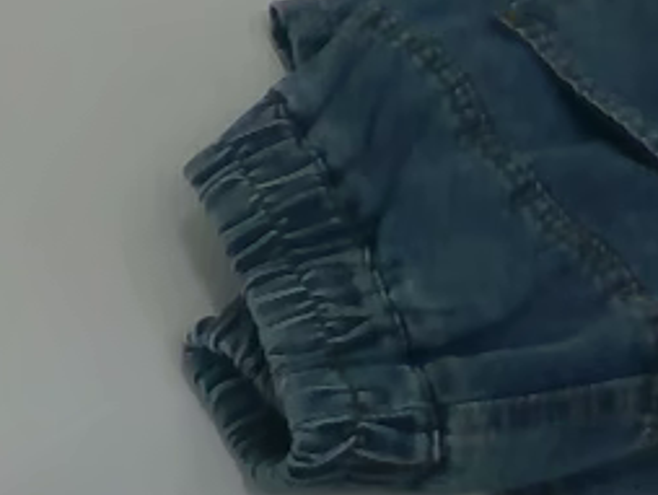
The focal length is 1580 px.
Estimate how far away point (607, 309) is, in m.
0.49
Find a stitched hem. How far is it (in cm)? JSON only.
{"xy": [306, 382], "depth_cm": 47.6}
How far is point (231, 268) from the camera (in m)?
0.54
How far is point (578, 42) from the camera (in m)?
0.56
